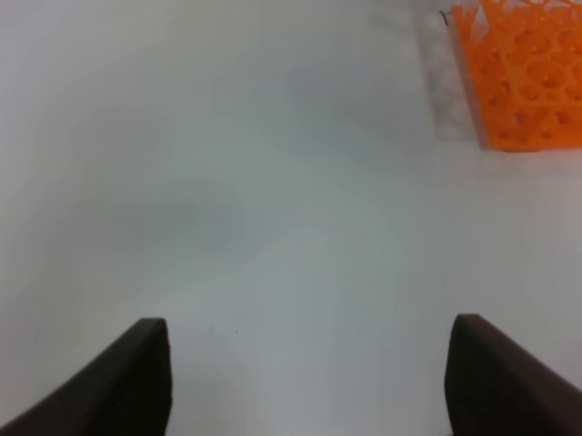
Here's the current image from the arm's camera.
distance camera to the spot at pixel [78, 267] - 36 cm
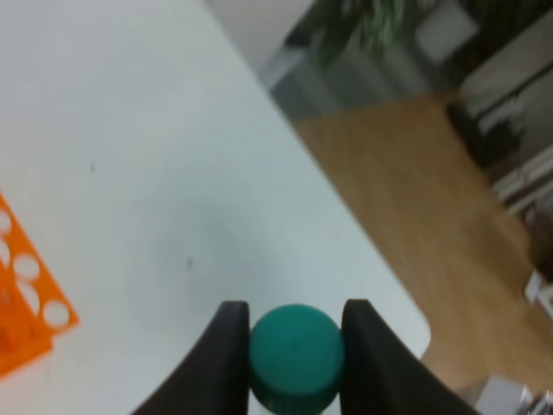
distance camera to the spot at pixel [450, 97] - 497 cm
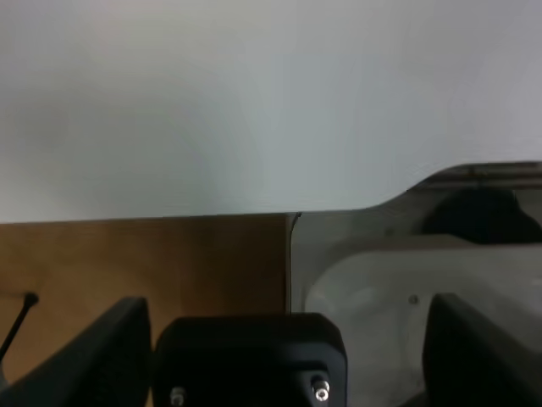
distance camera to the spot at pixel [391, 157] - 28 cm
